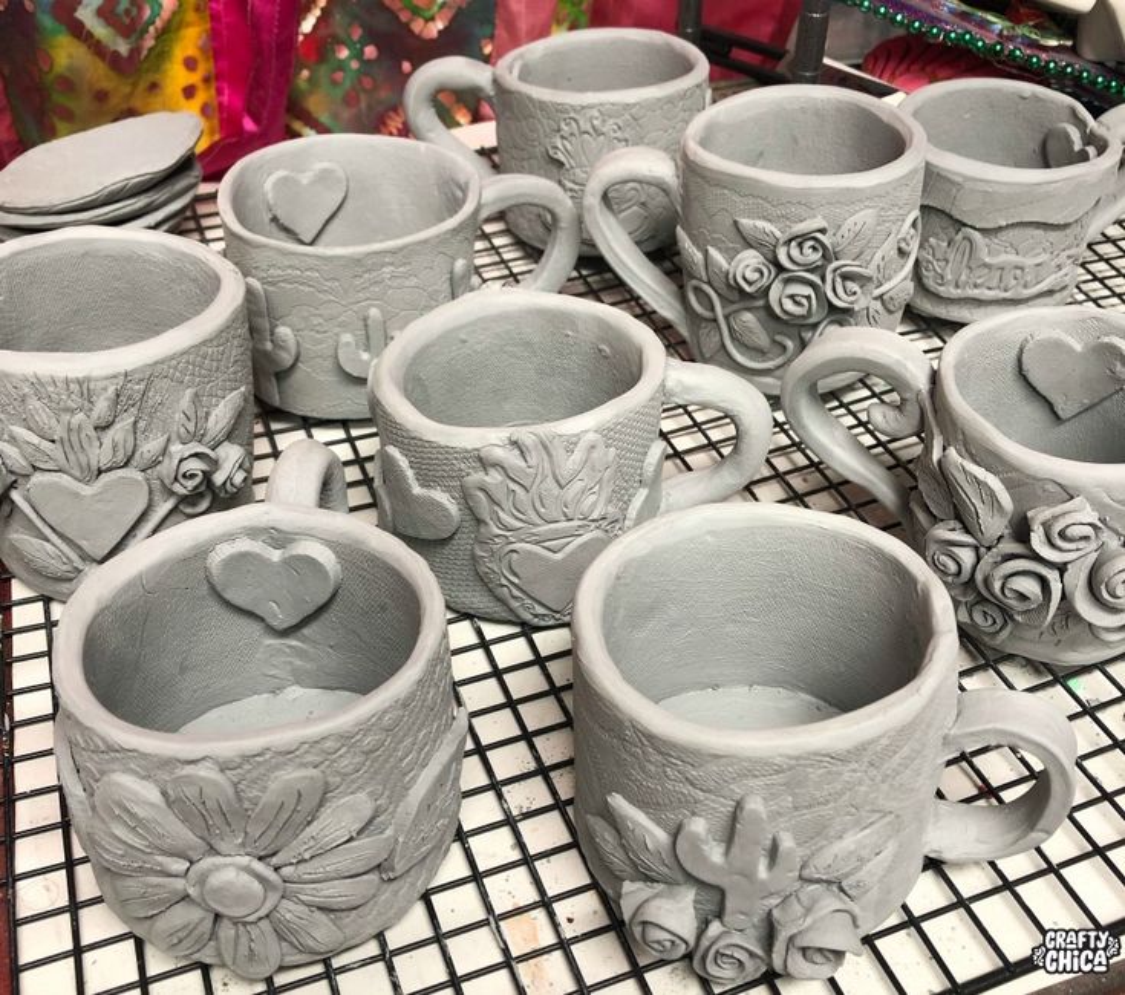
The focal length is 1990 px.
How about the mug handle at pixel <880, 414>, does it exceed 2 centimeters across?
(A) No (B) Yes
(B)
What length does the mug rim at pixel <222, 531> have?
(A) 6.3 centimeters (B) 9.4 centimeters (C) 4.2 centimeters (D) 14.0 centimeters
(B)
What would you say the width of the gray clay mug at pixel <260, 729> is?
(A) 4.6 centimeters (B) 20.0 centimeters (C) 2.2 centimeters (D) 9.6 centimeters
(D)
